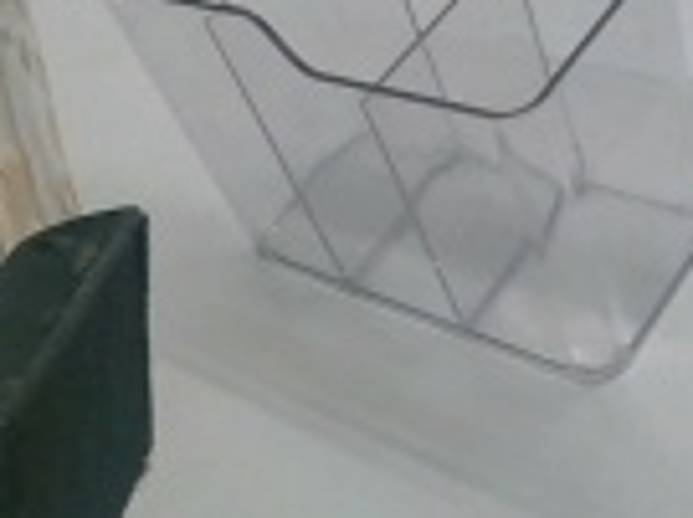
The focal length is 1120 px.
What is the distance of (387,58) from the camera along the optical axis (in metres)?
0.294

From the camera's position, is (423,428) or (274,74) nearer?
(274,74)

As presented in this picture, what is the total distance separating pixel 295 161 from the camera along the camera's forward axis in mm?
275

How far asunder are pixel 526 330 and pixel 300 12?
0.095 m

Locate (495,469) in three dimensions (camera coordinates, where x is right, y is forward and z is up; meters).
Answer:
(0.034, 0.258, -0.048)

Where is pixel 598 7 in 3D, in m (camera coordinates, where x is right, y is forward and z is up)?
(0.057, 0.248, 0.057)

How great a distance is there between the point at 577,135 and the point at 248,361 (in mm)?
129

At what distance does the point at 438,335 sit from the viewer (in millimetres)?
291

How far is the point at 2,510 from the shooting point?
7.3 centimetres

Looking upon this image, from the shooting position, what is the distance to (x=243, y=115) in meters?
0.274

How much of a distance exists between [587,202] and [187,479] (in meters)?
0.128

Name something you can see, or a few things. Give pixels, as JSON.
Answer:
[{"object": "organizer", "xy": [433, 69]}]

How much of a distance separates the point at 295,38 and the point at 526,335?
92mm

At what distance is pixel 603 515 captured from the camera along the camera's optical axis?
0.787ft

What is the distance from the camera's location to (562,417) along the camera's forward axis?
10.25 inches

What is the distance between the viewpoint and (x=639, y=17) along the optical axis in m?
0.223
